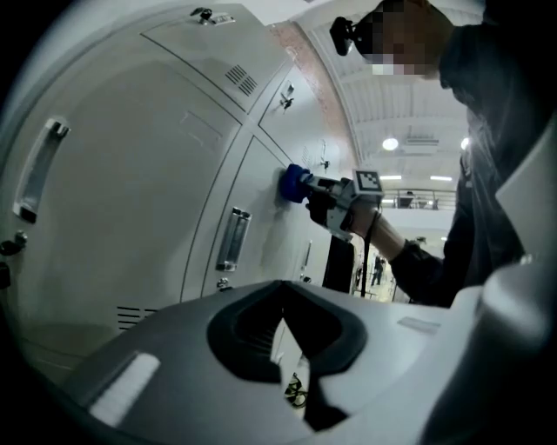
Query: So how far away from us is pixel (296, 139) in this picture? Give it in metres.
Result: 0.350
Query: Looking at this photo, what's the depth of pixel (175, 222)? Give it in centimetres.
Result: 14.3
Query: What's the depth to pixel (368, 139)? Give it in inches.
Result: 141.9
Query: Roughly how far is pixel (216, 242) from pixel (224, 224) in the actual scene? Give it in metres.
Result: 0.031
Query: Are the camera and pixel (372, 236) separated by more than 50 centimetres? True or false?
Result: false
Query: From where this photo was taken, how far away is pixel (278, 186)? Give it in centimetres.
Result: 30.0
